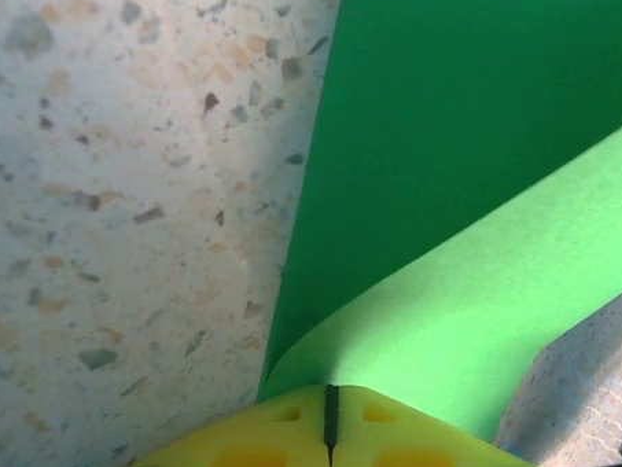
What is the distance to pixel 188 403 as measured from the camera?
0.074m

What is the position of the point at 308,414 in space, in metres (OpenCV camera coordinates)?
(0.000, 0.026, 0.079)

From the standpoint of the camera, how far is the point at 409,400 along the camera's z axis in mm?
116

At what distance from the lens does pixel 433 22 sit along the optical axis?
0.063 metres

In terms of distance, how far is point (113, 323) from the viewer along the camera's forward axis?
0.202 feet

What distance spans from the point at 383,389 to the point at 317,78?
6.3 cm

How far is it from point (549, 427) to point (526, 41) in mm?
189

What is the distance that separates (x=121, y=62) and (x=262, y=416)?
52 millimetres

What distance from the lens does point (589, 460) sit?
290 millimetres

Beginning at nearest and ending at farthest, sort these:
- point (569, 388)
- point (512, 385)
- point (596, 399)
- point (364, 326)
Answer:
1. point (364, 326)
2. point (512, 385)
3. point (569, 388)
4. point (596, 399)

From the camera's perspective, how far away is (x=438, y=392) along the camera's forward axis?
0.121 metres

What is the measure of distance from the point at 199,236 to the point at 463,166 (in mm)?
34

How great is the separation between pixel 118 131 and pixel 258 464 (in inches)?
1.83

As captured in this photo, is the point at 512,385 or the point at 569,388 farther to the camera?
the point at 569,388

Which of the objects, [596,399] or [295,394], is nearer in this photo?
[295,394]

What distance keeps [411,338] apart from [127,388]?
0.047m

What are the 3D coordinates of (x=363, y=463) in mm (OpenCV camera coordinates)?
(6, 28, 66)

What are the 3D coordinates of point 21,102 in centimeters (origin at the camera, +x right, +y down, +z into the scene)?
(-2.5, -1.2, 4.7)

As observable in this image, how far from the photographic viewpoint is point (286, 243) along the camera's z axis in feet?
0.246

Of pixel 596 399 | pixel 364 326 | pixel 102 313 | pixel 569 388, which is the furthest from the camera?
pixel 596 399

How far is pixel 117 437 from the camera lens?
2.67 inches

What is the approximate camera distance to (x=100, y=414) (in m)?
0.065
